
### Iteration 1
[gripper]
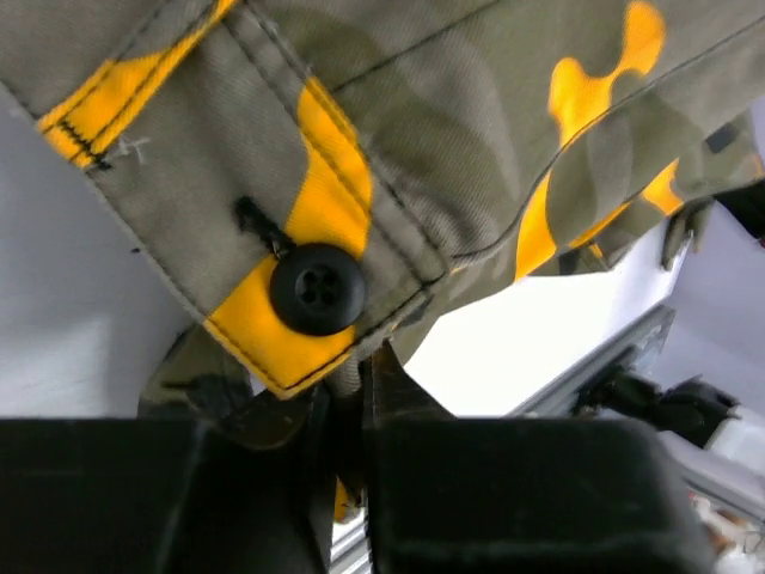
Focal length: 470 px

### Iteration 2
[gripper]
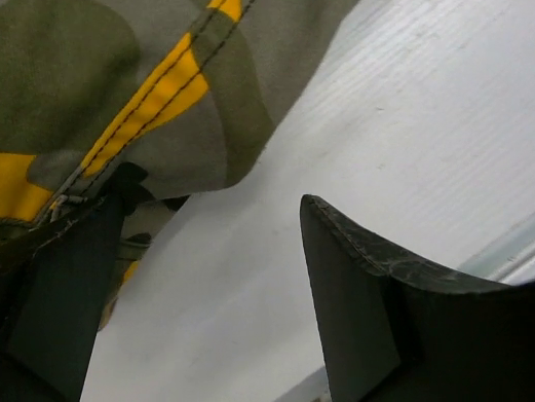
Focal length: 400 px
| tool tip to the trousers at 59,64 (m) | 0.07 |
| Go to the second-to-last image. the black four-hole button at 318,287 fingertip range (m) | 0.07 |
